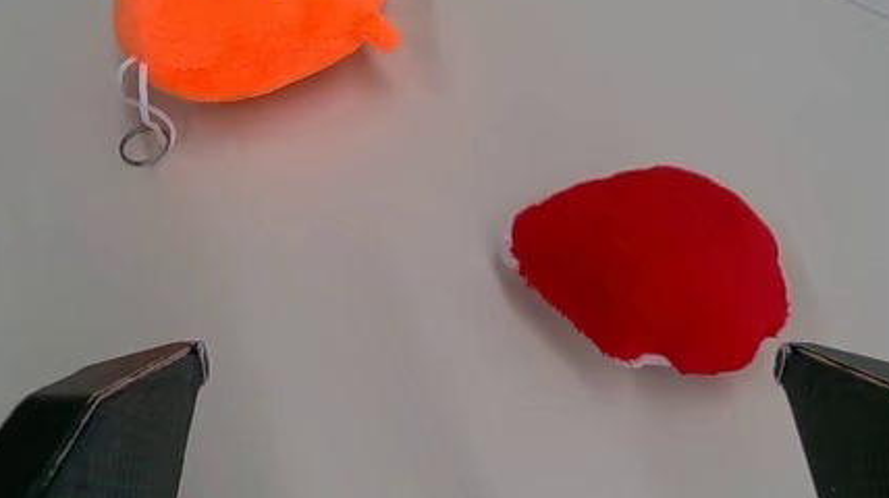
Compute the position of the red toy relative to the camera in m. Axis convention: x right, y down, z forward.
[0.058, -0.005, 0.220]
